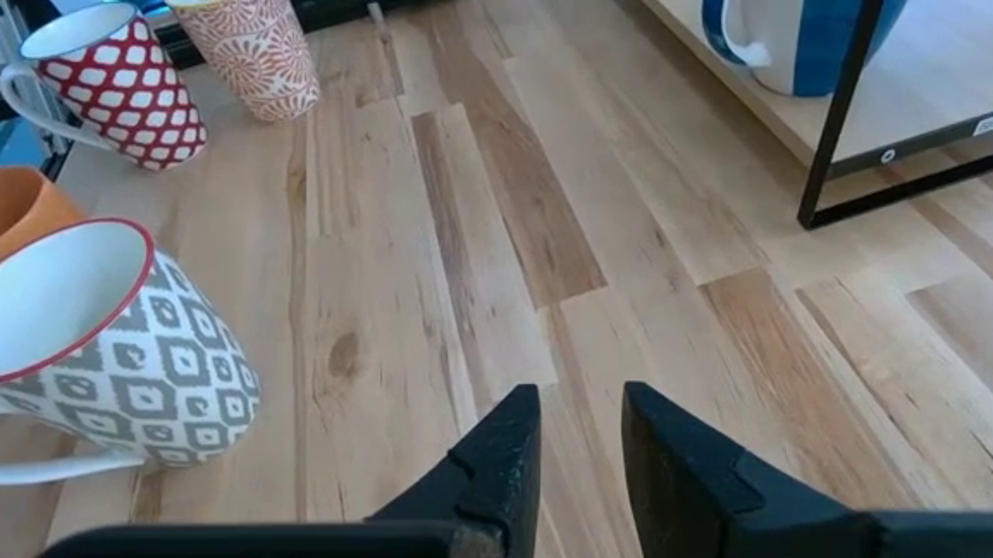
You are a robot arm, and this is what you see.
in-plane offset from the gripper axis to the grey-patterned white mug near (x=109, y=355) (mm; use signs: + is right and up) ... [-172, -35]
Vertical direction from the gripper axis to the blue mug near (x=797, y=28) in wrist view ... up
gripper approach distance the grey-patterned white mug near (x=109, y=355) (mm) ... 96
